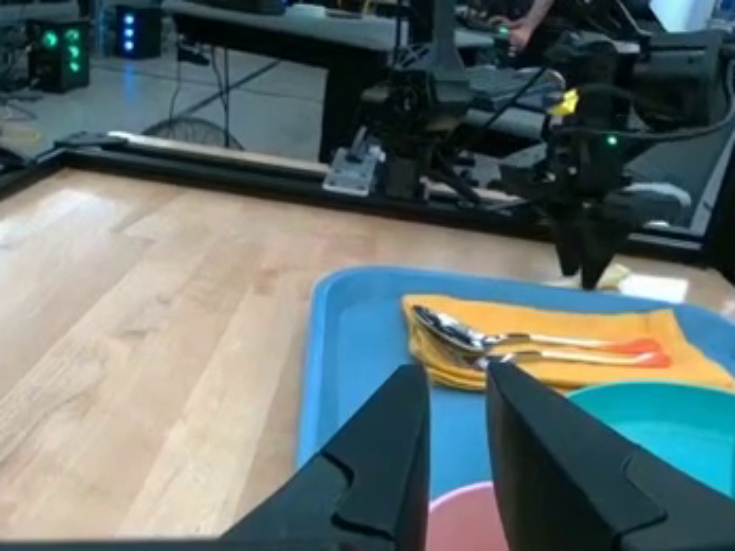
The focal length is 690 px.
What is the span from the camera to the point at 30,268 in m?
0.516

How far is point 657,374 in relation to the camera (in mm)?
485

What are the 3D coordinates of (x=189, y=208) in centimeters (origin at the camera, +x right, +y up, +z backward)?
(-17.5, 6.6, -68.1)

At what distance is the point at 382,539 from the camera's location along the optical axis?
5.8 cm

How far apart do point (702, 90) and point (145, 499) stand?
0.472m

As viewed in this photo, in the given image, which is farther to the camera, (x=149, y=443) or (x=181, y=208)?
(x=181, y=208)

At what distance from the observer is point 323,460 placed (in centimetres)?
7.4

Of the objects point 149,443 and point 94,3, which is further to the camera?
point 94,3

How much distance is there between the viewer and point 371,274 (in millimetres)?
543

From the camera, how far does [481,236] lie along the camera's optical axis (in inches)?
29.12

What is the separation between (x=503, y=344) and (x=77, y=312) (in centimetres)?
29.3

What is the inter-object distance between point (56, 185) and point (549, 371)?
510 mm

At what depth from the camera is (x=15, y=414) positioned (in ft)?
1.194

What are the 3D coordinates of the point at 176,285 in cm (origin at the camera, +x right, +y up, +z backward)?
(-14.5, -0.7, -52.8)

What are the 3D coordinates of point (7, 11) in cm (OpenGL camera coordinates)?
(-209.0, 153.3, -399.1)

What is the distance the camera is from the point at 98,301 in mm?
485

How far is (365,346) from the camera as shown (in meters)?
0.479

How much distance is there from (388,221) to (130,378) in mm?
387

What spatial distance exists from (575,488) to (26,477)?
0.322 metres

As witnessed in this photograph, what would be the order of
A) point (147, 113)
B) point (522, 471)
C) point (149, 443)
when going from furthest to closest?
point (147, 113)
point (149, 443)
point (522, 471)

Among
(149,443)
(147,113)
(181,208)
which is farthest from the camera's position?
(147,113)

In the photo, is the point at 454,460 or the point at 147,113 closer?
the point at 454,460

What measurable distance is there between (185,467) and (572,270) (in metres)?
0.415
